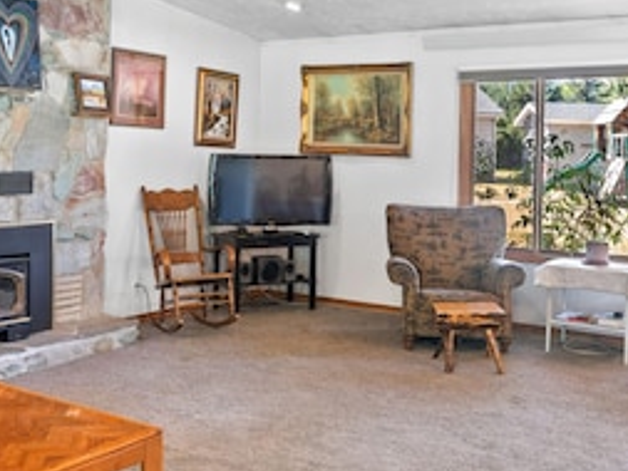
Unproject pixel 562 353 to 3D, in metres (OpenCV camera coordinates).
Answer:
(1.69, 0.79, 5.86)

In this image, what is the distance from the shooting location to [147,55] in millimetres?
6338

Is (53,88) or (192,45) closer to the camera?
(53,88)

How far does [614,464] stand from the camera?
150 inches

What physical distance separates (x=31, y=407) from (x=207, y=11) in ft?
14.8

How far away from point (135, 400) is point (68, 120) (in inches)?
85.6

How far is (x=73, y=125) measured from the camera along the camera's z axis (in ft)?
18.6

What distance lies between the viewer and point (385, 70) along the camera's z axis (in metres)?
6.97

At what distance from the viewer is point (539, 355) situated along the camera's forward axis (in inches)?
228

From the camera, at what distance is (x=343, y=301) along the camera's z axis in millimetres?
7346

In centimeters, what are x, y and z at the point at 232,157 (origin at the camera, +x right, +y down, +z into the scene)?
(-70, -67, 686)

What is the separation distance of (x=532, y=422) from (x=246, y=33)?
14.5ft

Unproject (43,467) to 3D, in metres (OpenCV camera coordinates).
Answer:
(-0.78, 0.66, 2.40)

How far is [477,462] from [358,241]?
11.8 feet

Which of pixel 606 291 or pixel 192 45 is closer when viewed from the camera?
pixel 606 291

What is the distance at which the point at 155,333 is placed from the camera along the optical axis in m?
6.15

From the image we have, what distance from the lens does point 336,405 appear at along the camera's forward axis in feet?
14.8

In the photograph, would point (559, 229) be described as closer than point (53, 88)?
No

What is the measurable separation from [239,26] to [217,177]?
1385mm

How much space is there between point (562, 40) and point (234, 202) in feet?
9.36

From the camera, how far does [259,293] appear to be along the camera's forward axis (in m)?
7.45
